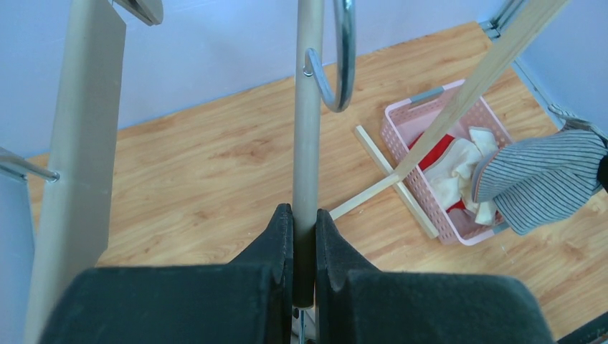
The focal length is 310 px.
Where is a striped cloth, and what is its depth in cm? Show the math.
Position in the image: (537, 177)
Edge pixels: (524, 139), (565, 218)
Span in pixels = sqrt((565 - 524)**2 + (218 - 139)**2) = 89 px
Physical span ~ 12.8 cm
Distance from the camera = focal length * physical span / span in pixels = 310 * 12.8 / 89 = 44.6 cm
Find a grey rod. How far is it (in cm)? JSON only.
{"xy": [307, 130], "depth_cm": 11.8}
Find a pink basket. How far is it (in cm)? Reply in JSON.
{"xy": [410, 115], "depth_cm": 66.7}
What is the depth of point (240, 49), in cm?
58.4
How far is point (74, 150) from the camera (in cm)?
13.4
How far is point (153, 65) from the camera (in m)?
0.54
